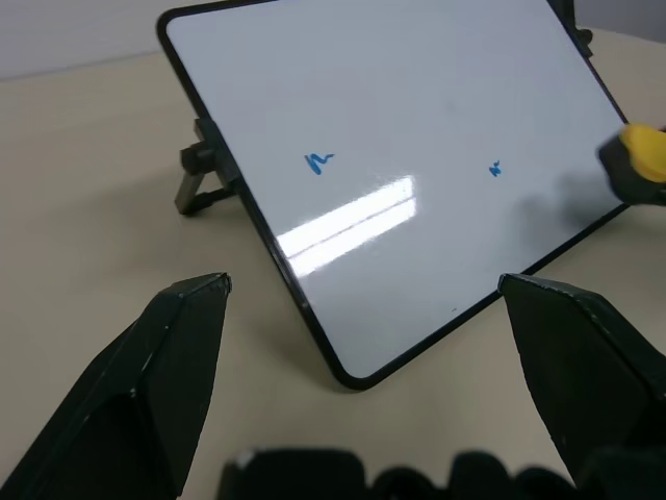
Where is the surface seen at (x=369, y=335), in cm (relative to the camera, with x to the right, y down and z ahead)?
(1.6, 3.8, 18.4)

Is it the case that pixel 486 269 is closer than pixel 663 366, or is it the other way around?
pixel 663 366

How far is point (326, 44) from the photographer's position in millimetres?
218

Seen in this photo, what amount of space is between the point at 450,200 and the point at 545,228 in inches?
2.74

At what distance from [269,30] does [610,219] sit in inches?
9.47

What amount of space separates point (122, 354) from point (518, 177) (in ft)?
0.78

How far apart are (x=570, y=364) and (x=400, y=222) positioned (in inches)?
5.36

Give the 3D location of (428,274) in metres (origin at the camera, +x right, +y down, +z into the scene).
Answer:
(0.047, 0.011, 0.204)

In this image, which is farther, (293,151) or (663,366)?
(293,151)

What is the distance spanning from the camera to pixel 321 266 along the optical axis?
0.18 metres

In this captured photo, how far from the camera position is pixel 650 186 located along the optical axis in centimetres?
19.9

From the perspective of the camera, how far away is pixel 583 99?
291mm

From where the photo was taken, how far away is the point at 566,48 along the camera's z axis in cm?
29.7

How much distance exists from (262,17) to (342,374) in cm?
18.0

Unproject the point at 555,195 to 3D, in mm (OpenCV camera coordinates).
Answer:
(137, -35, 252)

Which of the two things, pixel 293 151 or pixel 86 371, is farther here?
pixel 293 151

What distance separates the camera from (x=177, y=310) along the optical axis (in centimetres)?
7.2

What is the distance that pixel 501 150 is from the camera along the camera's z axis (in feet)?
0.80

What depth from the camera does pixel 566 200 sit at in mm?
255

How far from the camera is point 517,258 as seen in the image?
229mm

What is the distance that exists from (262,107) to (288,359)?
12.3cm
